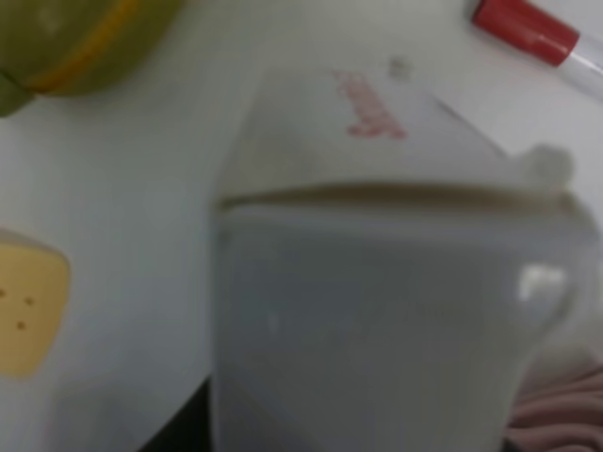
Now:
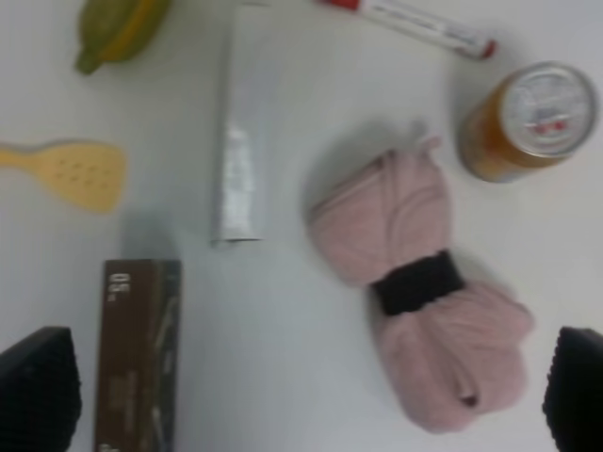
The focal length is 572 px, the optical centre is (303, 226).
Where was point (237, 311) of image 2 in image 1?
out of view
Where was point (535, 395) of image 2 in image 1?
out of view
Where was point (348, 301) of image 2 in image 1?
out of view
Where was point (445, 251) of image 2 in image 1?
out of view
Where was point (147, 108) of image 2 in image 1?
[88, 167]
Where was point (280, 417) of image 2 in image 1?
out of view
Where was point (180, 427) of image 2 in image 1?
out of view
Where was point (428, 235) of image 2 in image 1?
out of view
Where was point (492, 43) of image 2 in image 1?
out of view
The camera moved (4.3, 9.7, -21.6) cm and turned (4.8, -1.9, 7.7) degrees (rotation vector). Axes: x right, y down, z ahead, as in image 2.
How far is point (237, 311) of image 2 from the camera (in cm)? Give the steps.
Match in image 1: out of view, so can't triangulate
Depth by eye ≈ 42.3 cm
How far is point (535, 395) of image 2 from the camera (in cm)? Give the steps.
Match in image 1: out of view, so can't triangulate
Depth by eye ≈ 41.8 cm
